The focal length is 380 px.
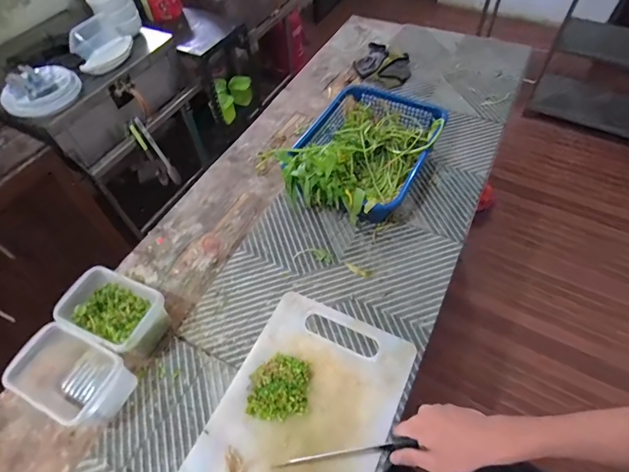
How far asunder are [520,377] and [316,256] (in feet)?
4.11

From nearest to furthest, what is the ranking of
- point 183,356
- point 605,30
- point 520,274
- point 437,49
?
point 183,356
point 437,49
point 520,274
point 605,30

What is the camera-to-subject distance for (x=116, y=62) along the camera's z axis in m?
1.31

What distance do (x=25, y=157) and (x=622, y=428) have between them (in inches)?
56.45

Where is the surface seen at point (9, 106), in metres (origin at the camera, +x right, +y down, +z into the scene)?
(-0.908, -0.384, 1.132)

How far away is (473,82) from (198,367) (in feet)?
3.09

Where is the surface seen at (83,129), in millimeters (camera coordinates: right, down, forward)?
(-758, -349, 1251)

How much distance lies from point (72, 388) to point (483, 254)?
1606 mm

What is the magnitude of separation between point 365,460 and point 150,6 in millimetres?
1739

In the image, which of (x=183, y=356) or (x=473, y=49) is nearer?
(x=183, y=356)

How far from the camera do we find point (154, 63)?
1.41 m

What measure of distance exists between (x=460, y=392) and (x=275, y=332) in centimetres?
112.3

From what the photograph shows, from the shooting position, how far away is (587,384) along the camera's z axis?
1.49m

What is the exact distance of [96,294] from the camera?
0.65m

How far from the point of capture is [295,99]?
41.92 inches

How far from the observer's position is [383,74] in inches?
40.61

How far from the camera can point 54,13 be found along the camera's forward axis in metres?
1.55

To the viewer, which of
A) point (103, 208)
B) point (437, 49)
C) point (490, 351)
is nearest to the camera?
point (437, 49)

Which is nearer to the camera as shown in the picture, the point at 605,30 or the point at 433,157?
the point at 433,157

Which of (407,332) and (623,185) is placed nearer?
(407,332)

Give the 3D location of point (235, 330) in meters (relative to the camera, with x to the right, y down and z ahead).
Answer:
(-0.138, 0.166, 0.667)

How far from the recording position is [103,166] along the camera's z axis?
4.253 feet

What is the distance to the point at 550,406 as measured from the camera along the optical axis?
1.48m
